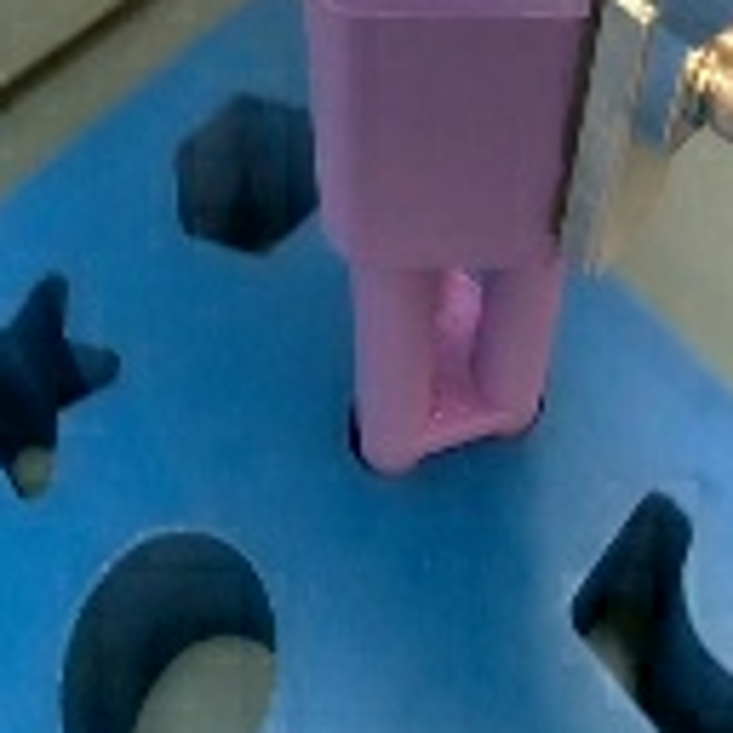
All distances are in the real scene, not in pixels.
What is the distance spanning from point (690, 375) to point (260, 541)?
0.331ft

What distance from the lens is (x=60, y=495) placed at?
0.663ft

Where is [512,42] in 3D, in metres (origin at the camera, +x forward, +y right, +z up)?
(0.120, 0.020, 0.033)

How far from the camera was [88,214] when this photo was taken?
234 mm

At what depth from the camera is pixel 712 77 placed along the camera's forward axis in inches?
4.57

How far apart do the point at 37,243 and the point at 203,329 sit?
0.164 feet

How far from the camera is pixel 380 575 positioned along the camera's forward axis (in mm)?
190

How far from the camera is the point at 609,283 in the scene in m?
0.216

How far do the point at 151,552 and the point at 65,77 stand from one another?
183mm

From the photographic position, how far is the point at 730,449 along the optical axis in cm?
19.6

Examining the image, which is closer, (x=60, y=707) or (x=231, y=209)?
(x=60, y=707)

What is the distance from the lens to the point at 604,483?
19.5cm

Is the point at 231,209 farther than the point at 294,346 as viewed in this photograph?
Yes

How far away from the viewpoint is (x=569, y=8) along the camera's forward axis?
0.383 ft

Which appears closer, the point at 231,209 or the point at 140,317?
the point at 140,317

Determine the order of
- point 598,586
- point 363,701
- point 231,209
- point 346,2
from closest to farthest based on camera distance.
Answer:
point 346,2 < point 363,701 < point 598,586 < point 231,209

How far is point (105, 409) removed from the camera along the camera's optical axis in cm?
21.0

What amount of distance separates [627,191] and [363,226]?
42 mm

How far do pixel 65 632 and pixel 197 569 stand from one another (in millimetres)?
30

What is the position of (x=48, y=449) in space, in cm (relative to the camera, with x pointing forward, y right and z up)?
(25.1, -8.6, -1.7)

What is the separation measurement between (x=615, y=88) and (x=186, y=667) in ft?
0.527

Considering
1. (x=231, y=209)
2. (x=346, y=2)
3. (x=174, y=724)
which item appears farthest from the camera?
(x=231, y=209)

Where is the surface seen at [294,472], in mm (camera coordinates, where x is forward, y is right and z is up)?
(201, -15, -17)
